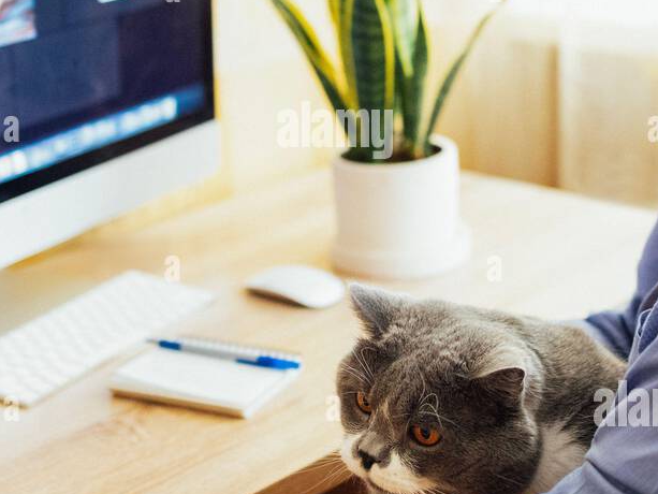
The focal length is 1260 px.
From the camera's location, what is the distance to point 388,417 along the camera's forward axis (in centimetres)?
108

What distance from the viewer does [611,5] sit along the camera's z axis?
2108mm

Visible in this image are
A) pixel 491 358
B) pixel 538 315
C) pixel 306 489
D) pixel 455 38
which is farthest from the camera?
pixel 455 38

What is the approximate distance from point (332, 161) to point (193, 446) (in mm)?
546

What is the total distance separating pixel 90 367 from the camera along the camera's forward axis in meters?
1.42

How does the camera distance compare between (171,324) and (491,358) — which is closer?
(491,358)

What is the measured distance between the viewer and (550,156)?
2.31 metres

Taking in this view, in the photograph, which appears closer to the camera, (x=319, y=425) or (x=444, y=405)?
(x=444, y=405)

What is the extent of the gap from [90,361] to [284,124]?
2.53 ft

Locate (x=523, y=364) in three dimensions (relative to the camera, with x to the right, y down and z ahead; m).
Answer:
(0.16, 0.10, 1.04)

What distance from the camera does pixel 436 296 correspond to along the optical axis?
5.17ft

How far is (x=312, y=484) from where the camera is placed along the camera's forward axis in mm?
1249

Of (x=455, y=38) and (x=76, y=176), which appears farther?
(x=455, y=38)

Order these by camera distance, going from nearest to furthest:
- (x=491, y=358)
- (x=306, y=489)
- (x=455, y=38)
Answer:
(x=491, y=358), (x=306, y=489), (x=455, y=38)

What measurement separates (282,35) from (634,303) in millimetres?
929

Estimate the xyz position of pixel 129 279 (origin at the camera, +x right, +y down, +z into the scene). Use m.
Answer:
(-0.26, 0.04, 1.63)

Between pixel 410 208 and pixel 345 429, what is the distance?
1.81 ft

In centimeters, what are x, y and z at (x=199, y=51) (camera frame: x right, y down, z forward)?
(-18, -26, 168)

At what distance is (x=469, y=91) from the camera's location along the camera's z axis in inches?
93.3

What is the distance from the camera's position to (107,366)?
1.44m

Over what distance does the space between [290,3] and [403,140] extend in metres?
0.24

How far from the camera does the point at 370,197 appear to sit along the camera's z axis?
1.65 meters

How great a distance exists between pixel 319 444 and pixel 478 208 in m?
0.72
